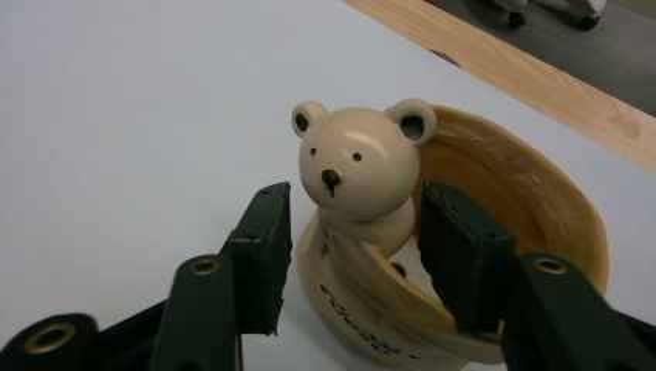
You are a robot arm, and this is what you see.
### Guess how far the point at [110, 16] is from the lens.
24.1 cm

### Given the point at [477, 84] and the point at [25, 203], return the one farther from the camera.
the point at [477, 84]

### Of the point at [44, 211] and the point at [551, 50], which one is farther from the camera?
the point at [551, 50]

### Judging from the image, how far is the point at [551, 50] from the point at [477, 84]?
146.2 cm

